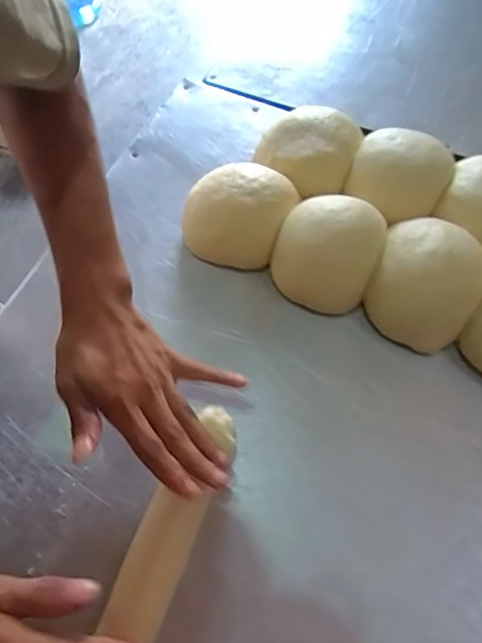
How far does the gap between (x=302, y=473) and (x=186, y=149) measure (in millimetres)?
380

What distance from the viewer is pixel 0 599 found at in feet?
0.852

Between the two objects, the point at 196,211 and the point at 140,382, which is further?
the point at 196,211

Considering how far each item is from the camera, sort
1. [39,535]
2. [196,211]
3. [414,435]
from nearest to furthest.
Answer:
[39,535] < [414,435] < [196,211]

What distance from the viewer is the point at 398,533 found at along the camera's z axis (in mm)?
366

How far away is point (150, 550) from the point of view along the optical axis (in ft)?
1.098

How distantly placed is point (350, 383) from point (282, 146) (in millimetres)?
251

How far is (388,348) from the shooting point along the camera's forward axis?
430 mm

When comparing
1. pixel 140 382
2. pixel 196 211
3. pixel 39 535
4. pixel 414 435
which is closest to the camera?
pixel 140 382

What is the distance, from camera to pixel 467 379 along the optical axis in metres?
0.414

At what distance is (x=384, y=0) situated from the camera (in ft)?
2.211

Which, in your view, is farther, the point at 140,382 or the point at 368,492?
the point at 368,492

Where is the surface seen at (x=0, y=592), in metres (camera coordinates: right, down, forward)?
(-0.138, 0.155, 0.262)

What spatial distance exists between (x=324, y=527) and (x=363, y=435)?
8.2cm

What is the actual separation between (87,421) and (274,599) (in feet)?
0.611

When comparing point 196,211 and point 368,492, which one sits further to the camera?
point 196,211

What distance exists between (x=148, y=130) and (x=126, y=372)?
1.167 ft

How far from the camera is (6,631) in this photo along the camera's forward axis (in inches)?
9.99

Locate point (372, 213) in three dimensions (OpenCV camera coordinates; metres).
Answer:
(0.117, -0.098, 0.421)

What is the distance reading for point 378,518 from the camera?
0.371m

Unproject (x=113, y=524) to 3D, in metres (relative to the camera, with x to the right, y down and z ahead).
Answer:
(-0.100, 0.157, 0.359)

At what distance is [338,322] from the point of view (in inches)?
17.40

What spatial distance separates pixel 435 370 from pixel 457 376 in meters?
0.019
